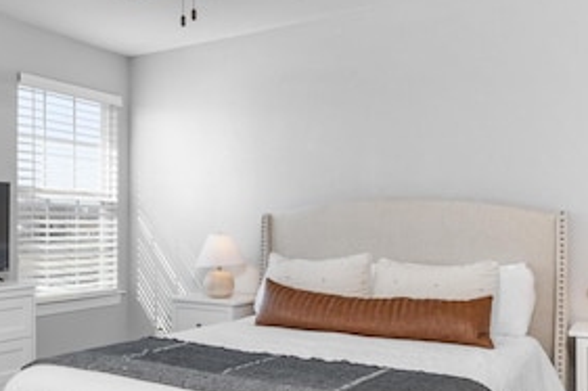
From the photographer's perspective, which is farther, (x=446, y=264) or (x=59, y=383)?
(x=446, y=264)

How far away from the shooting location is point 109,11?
4065 millimetres

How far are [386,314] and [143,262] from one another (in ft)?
8.43

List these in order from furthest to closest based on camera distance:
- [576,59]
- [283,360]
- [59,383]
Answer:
[576,59] → [283,360] → [59,383]

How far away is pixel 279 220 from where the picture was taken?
437cm

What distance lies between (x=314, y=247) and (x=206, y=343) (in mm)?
1466

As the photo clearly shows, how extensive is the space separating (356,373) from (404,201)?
178 centimetres

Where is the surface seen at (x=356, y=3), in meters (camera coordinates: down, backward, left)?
(-1.20, -4.11, -0.38)

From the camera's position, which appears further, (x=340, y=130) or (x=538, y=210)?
(x=340, y=130)

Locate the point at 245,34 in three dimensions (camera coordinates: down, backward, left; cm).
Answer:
(-117, -468, 37)

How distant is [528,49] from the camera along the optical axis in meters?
3.76

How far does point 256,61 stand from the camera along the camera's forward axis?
183 inches

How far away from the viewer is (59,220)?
4.55 m

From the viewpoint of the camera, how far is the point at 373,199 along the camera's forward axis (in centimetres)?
413

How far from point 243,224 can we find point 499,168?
1.81 meters

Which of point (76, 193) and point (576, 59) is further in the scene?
point (76, 193)

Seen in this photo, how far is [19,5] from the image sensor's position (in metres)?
3.93

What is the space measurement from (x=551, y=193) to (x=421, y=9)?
136 centimetres

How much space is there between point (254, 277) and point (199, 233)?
23.1 inches

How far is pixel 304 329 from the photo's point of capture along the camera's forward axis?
130 inches

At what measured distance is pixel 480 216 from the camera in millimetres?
3700

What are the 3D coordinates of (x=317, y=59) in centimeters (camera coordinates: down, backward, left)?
(-92, -441, -14)

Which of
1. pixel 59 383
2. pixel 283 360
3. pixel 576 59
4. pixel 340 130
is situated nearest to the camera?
pixel 59 383
